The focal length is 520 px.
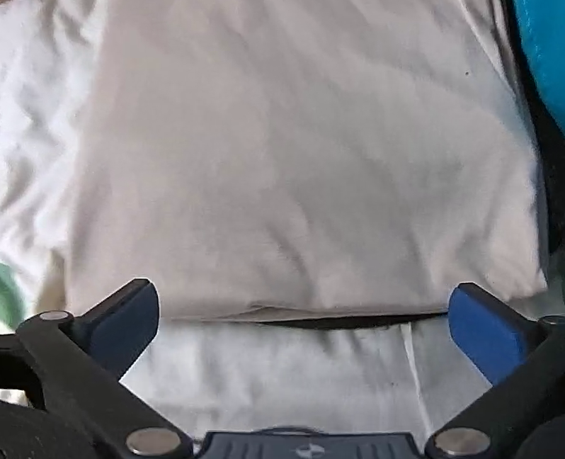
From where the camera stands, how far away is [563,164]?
0.870ft

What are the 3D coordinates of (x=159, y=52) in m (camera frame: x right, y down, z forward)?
(-0.078, -0.108, 0.311)

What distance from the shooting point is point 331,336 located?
290 millimetres

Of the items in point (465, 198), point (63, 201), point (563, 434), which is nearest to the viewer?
point (563, 434)

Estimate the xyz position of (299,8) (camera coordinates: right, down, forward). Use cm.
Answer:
(1.0, -13.2, 30.0)

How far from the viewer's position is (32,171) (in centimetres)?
36.5

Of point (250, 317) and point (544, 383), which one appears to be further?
point (250, 317)

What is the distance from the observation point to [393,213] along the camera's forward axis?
0.269m

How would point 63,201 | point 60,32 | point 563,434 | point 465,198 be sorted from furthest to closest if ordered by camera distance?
point 60,32 → point 63,201 → point 465,198 → point 563,434

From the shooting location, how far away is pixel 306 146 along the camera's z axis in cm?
27.9

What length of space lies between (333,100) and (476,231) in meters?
0.104

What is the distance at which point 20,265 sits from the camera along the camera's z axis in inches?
13.27

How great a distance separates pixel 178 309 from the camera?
281 mm

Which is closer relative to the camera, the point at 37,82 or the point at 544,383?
the point at 544,383

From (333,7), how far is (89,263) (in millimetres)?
208

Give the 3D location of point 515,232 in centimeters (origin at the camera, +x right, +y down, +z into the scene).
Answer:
(11.9, 0.4, 25.5)

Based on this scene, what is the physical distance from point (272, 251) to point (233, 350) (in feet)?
0.219

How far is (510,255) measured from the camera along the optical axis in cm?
25.5

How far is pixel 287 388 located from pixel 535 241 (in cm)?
15.4

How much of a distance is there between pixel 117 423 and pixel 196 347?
240 mm

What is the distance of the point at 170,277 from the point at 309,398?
0.099 meters

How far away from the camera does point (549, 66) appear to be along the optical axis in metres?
0.238

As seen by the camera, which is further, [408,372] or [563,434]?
[408,372]
